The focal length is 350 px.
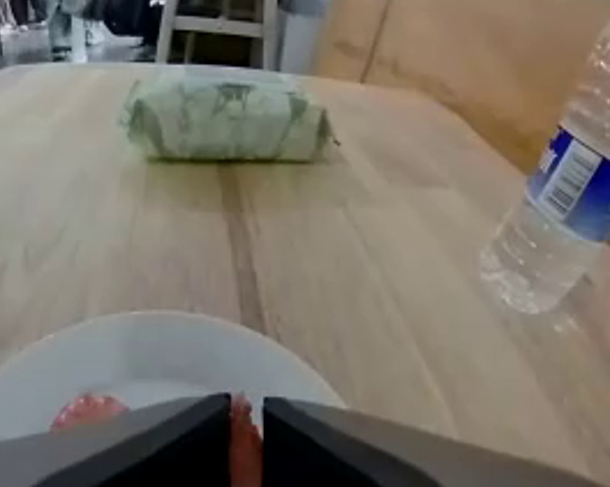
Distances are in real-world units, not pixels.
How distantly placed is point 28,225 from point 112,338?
4.55 inches

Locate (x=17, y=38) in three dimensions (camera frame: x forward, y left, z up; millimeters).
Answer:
(2387, 2739, 2019)

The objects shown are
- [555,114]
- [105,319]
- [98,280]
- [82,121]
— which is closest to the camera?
[105,319]

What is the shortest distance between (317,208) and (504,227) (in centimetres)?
13.3

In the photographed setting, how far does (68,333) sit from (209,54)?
2.285 meters

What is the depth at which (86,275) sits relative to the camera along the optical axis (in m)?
0.162

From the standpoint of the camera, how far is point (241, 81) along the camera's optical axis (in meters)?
0.259

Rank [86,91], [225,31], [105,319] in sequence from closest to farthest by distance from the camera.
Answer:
[105,319], [86,91], [225,31]

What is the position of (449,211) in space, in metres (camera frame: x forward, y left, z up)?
(0.306, -0.130, 0.028)

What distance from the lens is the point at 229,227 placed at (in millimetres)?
221

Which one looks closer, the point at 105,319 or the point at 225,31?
the point at 105,319

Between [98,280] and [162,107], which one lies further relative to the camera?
[162,107]

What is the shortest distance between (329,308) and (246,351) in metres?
0.060

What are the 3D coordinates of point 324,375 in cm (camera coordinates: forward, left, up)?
(15.5, -1.0, -6.0)

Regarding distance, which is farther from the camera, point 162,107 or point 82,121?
point 82,121

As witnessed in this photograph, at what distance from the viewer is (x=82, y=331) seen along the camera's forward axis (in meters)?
0.124

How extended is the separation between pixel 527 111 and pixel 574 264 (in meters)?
0.413

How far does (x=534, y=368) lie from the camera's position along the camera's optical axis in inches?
7.25

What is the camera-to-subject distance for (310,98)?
282 millimetres

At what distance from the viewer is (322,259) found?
217 mm

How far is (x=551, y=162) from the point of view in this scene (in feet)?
0.599

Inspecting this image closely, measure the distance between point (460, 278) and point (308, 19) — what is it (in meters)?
1.319

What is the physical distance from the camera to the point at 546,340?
20.4 cm
